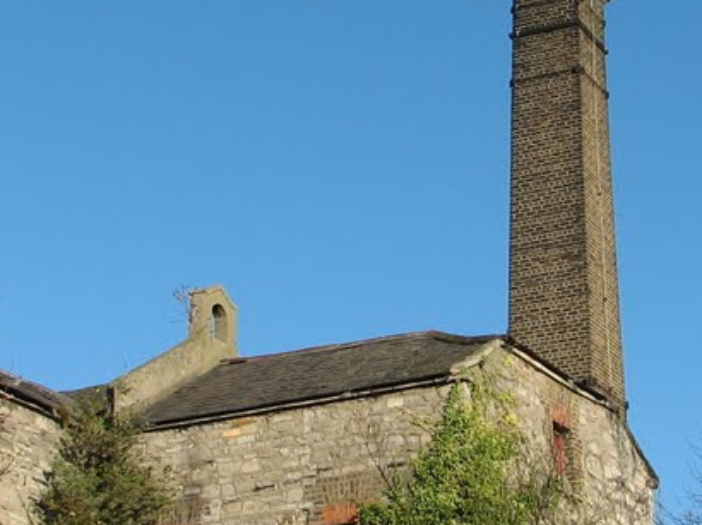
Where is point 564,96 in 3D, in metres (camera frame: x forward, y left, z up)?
(30.53, -3.55, 2.77)

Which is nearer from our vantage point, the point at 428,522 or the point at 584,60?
the point at 428,522

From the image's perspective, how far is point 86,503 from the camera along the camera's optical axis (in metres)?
26.9

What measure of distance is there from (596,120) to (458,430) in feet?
25.3

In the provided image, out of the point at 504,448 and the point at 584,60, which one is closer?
the point at 504,448

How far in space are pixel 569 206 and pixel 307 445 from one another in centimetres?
622

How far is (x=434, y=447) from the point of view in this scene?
995 inches

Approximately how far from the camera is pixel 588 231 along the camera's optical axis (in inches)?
1152

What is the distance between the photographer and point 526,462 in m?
25.8

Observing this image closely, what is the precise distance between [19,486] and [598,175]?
10616mm

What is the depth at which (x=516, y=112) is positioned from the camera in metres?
30.8

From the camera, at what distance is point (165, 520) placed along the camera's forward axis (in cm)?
2710

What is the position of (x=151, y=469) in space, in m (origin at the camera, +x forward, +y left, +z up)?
(27.53, 2.95, -3.06)

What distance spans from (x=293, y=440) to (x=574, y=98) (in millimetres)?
7919

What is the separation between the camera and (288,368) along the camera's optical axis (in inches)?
1134

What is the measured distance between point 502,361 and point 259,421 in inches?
145

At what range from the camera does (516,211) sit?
3005 cm

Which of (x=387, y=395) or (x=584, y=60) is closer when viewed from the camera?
(x=387, y=395)

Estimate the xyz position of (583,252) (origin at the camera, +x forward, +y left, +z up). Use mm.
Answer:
(29143, -3685, 162)

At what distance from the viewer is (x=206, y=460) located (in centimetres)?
2716

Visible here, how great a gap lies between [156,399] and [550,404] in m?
6.14
